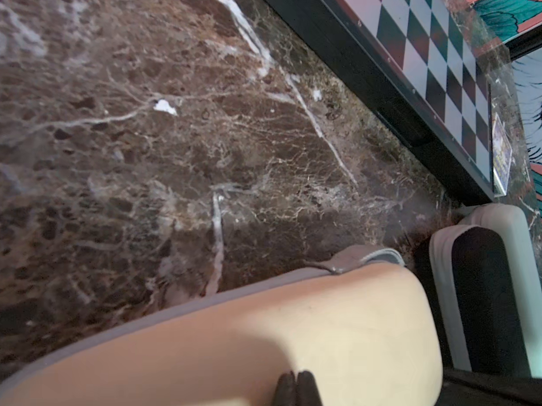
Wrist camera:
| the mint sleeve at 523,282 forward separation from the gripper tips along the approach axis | 14.3 cm |
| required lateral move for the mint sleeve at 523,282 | Right |
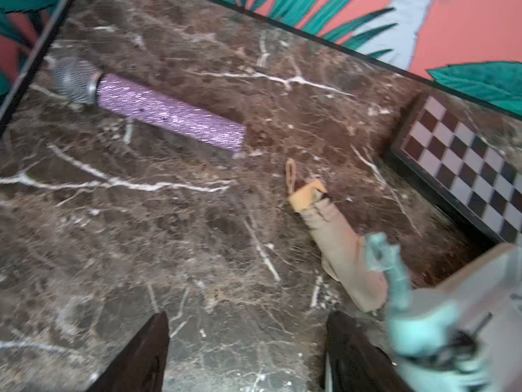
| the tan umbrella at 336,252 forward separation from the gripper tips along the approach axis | 17.0 cm |
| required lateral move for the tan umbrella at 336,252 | Right |
